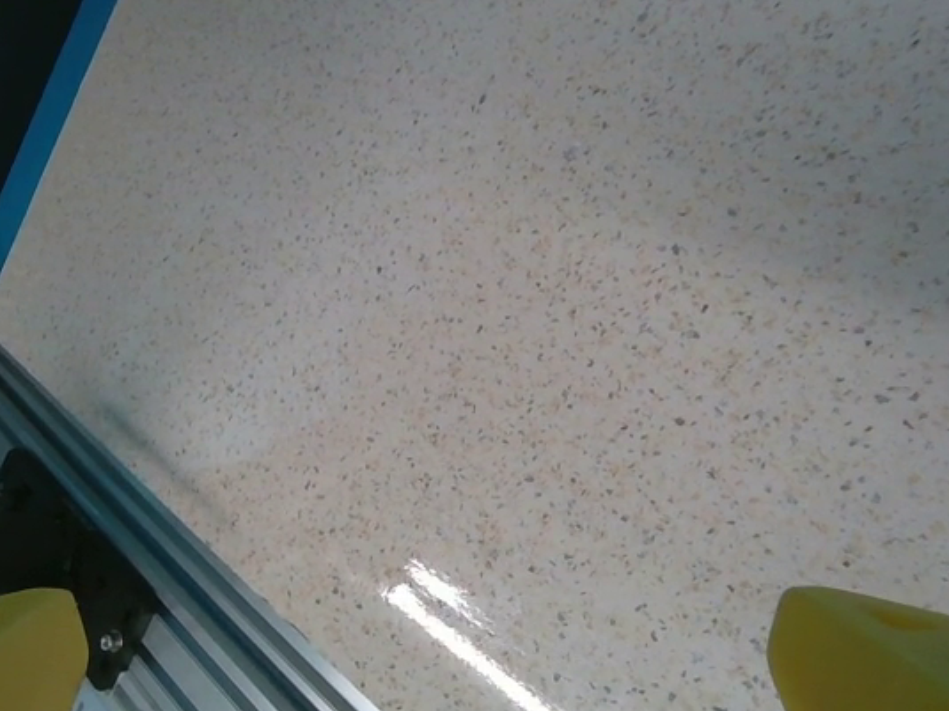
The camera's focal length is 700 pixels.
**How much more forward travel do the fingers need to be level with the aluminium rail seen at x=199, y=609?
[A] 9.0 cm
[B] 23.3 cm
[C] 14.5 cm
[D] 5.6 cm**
B

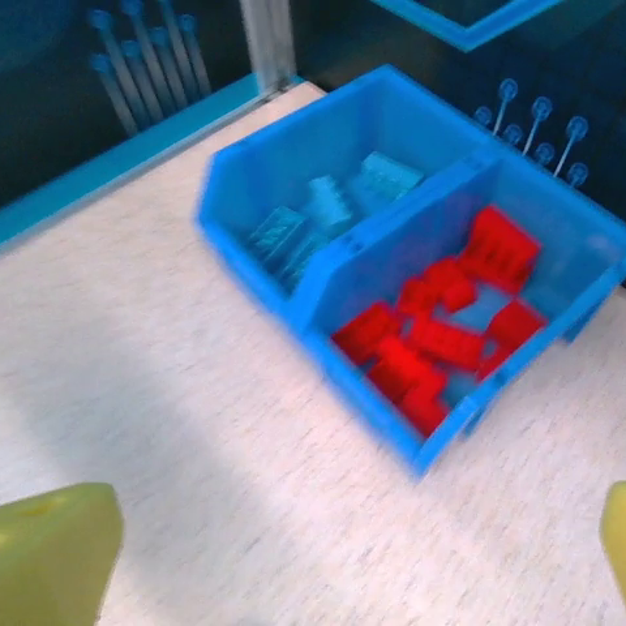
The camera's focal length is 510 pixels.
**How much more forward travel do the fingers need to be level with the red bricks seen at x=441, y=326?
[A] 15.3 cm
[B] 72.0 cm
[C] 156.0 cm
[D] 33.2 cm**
D

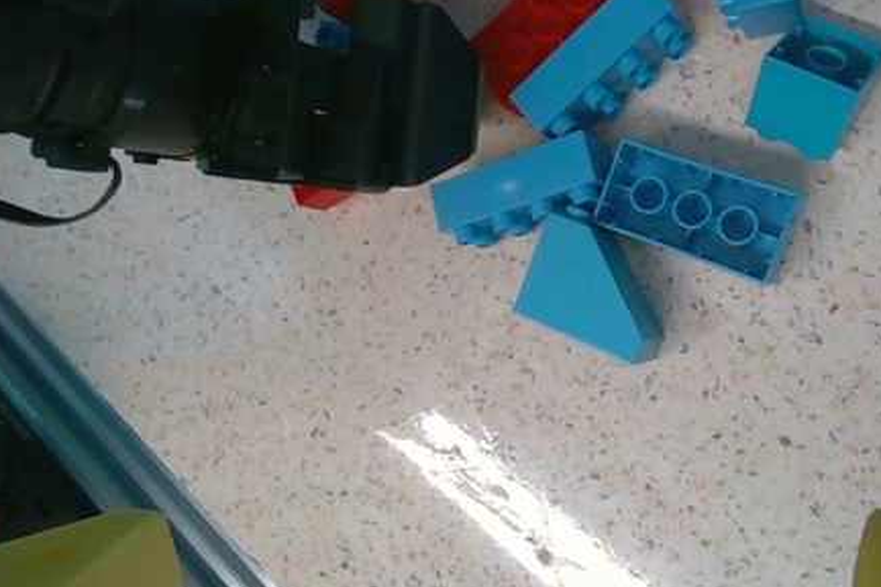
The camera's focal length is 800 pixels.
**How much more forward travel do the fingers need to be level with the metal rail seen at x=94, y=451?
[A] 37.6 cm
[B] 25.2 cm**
B

